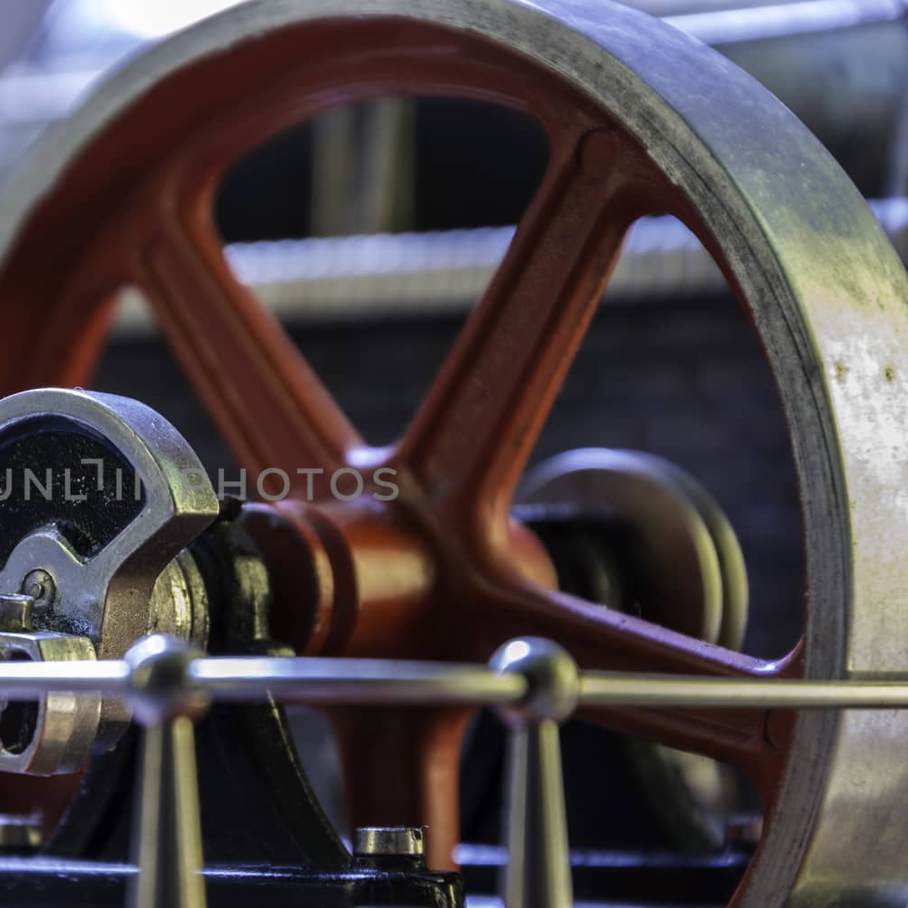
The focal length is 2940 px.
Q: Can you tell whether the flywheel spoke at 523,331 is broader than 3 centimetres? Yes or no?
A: no
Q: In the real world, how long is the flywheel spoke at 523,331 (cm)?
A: 6.1 centimetres
